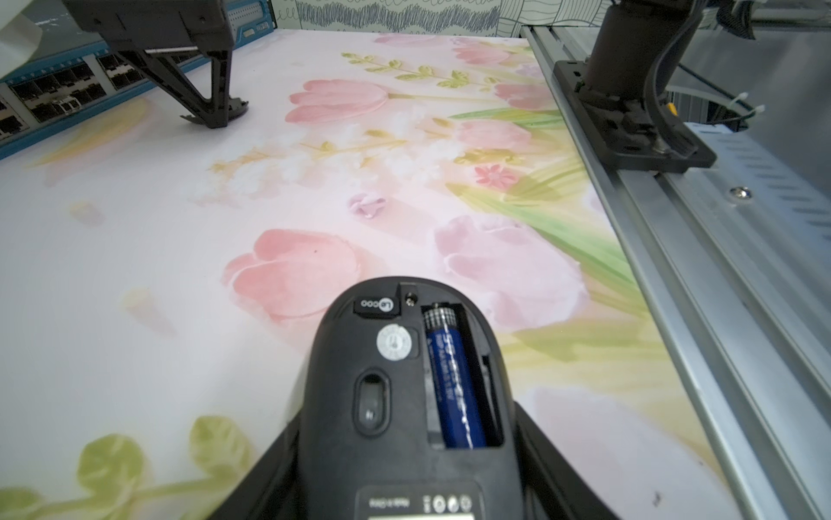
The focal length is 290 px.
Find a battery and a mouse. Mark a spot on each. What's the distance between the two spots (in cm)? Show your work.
Battery: at (452, 382), depth ≈ 7.5 cm
Mouse: at (360, 361), depth ≈ 7.5 cm
Difference in the image plane ≈ 2.4 cm
Depth difference = 7.5 - 7.5 = 0.0 cm
Straight-line distance = sqrt(difference in the image plane^2 + depth difference^2) = sqrt(2.4^2 + 0.0^2) = 2.4 cm
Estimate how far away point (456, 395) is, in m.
0.07
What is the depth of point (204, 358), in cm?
11.3
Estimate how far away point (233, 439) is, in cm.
9.5
